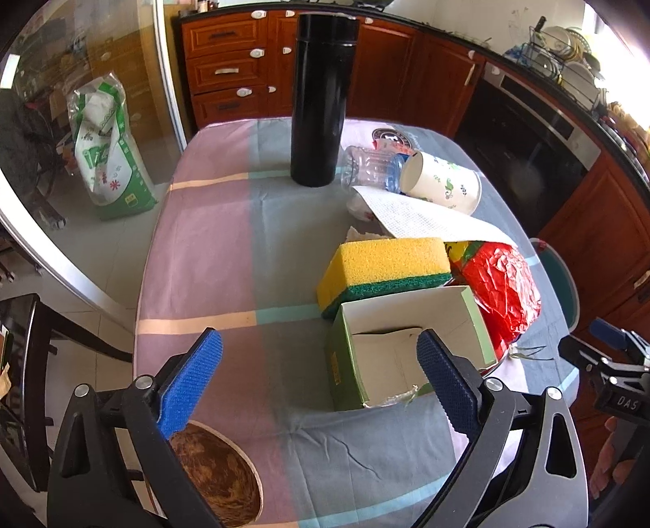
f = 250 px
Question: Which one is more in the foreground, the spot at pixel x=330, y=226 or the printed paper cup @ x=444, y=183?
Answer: The printed paper cup @ x=444, y=183.

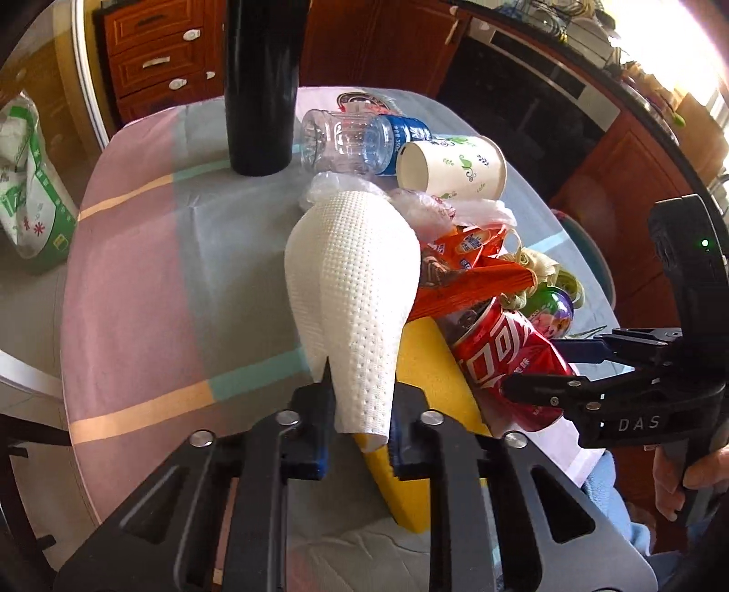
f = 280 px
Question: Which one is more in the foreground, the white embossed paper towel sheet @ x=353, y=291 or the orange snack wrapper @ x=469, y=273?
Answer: The white embossed paper towel sheet.

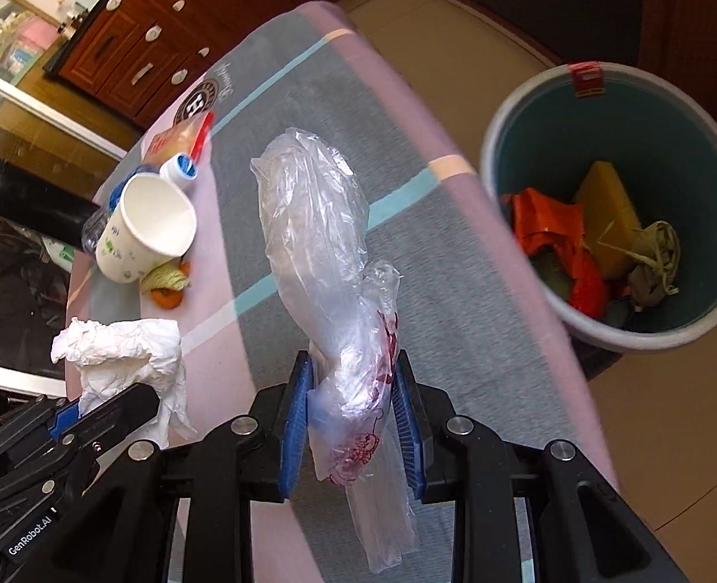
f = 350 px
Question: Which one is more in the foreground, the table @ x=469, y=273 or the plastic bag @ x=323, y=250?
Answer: The plastic bag.

